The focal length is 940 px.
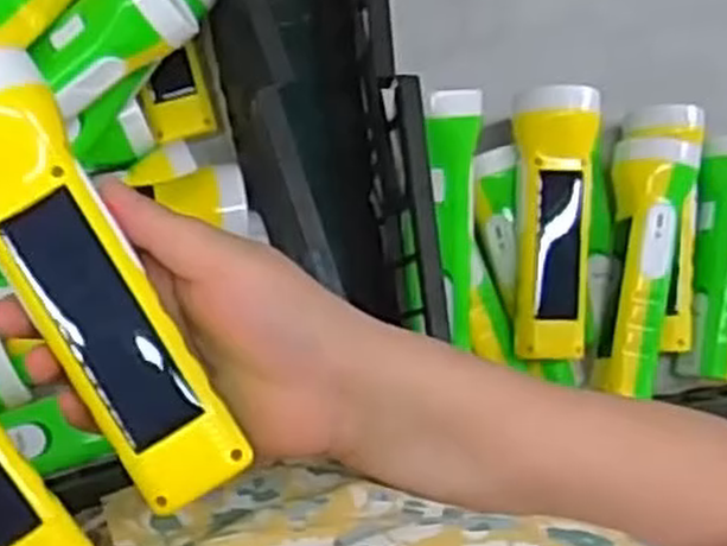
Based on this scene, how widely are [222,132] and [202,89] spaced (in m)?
0.03

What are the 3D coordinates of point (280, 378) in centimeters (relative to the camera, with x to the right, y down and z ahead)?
(-3.1, 3.9, 34.3)

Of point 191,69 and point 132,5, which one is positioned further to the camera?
point 191,69

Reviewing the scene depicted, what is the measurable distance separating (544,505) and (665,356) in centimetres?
37.5

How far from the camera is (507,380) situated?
0.36 metres

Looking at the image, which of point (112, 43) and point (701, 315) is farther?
point (701, 315)

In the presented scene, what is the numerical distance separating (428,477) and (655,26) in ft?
1.73

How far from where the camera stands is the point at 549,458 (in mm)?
366

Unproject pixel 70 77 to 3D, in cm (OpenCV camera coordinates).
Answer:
(-15.6, -10.2, 50.4)

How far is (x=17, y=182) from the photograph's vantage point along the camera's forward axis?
322mm

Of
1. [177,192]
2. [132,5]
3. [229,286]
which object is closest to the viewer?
[229,286]

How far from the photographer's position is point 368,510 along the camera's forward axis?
1.150 feet

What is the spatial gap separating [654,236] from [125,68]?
0.35 metres

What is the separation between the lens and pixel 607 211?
0.68 meters

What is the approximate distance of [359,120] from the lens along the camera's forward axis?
662 millimetres

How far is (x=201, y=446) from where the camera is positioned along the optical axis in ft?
1.07

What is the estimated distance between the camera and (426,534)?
0.28 m

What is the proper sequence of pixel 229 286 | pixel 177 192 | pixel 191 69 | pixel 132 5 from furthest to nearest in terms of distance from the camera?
1. pixel 191 69
2. pixel 177 192
3. pixel 132 5
4. pixel 229 286

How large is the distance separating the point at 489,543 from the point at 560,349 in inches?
14.56

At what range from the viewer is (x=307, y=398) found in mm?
344

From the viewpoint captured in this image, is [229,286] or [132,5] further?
[132,5]

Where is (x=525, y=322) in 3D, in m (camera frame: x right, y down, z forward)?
(0.105, 0.034, 0.623)

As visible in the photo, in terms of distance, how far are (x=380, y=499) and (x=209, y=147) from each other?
0.34 m
